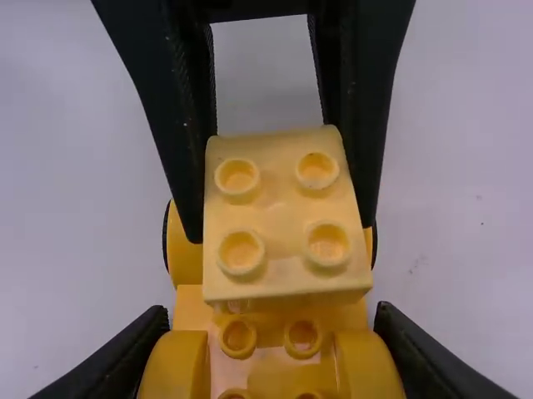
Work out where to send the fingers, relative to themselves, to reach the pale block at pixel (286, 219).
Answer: Travel 0.3 cm to the right, 3.9 cm up and 0.9 cm back.
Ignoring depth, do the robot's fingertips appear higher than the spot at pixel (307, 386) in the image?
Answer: Yes.
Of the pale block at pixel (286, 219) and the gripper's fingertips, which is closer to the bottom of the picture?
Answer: The gripper's fingertips are nearer the bottom of the picture than the pale block at pixel (286, 219).
